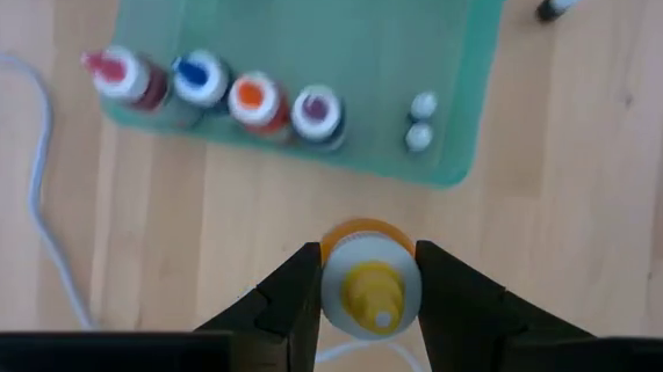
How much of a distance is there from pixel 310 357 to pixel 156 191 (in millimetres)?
283

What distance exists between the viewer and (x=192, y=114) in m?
0.299

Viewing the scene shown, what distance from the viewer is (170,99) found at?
0.260m

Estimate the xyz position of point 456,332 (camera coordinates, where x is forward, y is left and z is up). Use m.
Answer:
(0.072, -0.025, -0.029)

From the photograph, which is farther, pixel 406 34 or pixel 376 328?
pixel 406 34

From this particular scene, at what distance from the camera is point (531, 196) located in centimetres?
31.1

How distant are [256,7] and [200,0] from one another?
0.048 m

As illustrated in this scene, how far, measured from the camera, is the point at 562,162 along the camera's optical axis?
310mm

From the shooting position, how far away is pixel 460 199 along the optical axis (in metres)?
0.313

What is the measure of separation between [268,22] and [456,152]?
19.2 centimetres

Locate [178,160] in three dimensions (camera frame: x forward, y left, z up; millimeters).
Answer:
(322, 131, 22)

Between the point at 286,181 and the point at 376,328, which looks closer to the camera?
the point at 376,328

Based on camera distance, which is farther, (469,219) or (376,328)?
(469,219)

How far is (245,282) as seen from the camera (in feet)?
1.047

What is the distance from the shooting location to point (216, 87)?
0.221 m

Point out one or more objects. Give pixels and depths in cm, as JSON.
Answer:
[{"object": "orange bottle", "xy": [366, 281], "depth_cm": 8.7}, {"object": "blue bottle", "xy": [202, 78], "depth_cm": 22.0}, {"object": "red bottle", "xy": [123, 77], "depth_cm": 22.2}, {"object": "orange-capped bottle", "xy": [256, 101], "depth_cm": 21.8}, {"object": "purple bottle", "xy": [316, 110], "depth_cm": 21.8}]

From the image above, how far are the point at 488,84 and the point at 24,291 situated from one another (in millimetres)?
437

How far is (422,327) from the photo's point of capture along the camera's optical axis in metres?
0.093
